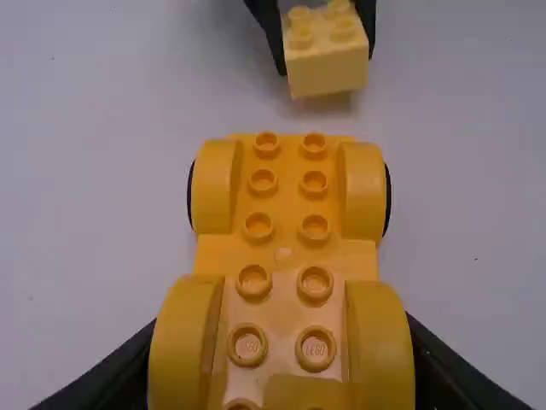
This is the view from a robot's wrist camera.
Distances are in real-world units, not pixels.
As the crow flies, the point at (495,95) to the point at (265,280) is 146 mm.
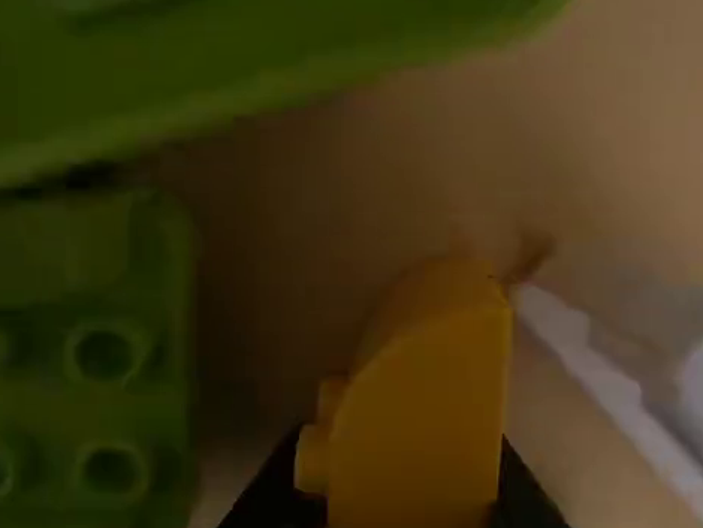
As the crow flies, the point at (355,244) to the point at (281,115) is 24 mm.
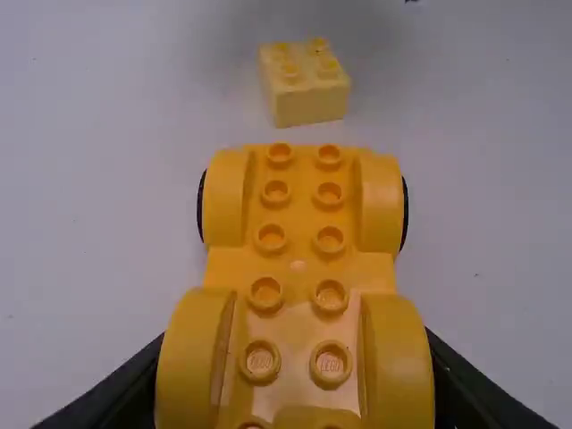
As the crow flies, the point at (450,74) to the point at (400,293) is 130 mm.
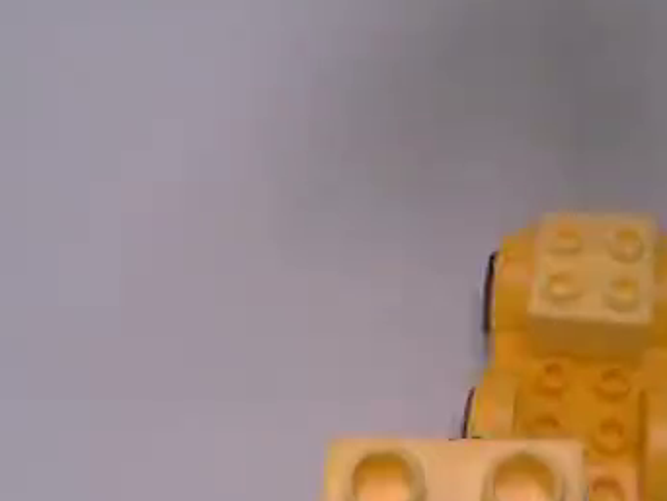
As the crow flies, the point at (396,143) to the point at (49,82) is 172 mm.
